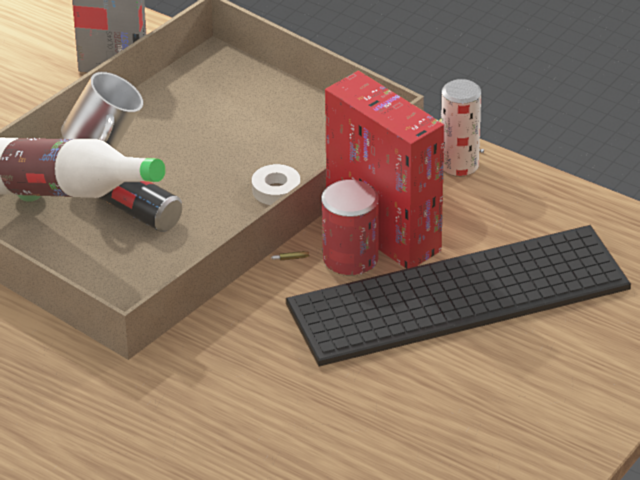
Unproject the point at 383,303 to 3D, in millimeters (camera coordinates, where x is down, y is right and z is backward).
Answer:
(82, 82, -3388)

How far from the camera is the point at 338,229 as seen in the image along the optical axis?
340.5cm

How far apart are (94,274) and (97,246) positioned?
0.058 m

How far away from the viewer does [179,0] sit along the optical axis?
18.267 ft

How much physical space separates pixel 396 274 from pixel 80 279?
1.370 ft

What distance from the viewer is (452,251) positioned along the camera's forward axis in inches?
137.53

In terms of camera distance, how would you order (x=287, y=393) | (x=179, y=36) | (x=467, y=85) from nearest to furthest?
(x=287, y=393)
(x=467, y=85)
(x=179, y=36)

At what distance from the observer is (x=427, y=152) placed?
336.1 cm

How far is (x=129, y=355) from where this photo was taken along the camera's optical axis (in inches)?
131.21

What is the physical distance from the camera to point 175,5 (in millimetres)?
5554

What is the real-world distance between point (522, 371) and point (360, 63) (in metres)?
2.148

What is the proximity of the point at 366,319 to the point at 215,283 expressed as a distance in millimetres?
208

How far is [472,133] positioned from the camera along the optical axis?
356.9cm

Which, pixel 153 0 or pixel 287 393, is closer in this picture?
pixel 287 393

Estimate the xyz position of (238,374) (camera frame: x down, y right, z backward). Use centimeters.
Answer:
(17.0, -10.3, -331.2)

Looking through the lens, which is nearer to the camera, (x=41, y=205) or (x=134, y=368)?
(x=134, y=368)

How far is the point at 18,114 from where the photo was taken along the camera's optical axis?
373.9 cm
